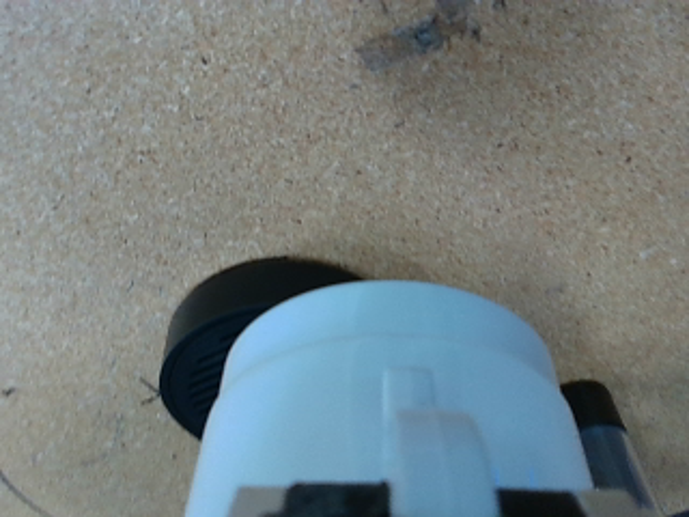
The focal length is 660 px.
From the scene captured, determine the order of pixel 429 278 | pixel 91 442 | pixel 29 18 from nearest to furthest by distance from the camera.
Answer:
pixel 29 18 < pixel 429 278 < pixel 91 442

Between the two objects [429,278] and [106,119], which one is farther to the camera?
[429,278]

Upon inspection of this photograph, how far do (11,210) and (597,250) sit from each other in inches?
10.34

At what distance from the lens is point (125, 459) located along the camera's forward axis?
0.404m

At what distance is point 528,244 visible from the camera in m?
0.310

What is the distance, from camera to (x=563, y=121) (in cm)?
26.7

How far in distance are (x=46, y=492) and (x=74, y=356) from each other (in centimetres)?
13.9

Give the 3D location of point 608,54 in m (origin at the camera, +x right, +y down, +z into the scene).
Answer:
(0.095, -0.076, 0.250)

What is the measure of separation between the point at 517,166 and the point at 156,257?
0.165 m

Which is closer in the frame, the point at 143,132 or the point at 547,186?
the point at 143,132

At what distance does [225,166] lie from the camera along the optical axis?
0.270 m

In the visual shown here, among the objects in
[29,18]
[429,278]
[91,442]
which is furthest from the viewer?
[91,442]

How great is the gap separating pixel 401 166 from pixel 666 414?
26.1cm

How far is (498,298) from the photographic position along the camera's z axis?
0.333 meters

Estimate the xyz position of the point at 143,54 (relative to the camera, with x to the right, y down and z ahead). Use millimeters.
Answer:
(-76, -72, 237)

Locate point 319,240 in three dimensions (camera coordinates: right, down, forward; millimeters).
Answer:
(-16, -8, 299)

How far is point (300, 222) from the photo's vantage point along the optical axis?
0.292 metres

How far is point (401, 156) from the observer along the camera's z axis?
0.272m

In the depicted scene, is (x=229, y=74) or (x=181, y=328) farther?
(x=181, y=328)

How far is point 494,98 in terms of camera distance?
25.8cm

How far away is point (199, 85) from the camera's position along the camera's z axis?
0.805 ft

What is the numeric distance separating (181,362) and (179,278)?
0.039 meters

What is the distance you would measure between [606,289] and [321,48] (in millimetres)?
192
